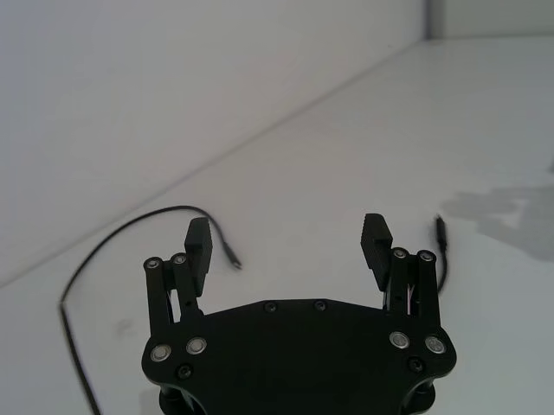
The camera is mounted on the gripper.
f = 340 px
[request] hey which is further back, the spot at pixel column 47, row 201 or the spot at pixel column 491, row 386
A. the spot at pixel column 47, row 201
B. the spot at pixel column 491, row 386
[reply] A.
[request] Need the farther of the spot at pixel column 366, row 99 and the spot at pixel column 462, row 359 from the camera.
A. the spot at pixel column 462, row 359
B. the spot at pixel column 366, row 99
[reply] B.
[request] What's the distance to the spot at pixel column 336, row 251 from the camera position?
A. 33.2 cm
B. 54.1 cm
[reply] A.
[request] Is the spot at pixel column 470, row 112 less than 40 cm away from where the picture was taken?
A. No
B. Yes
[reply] A.
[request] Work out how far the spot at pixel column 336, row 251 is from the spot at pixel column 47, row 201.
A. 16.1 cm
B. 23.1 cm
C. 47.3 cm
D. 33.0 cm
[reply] D.
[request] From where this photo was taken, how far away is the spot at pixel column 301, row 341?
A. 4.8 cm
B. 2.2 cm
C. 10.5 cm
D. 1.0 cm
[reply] C.
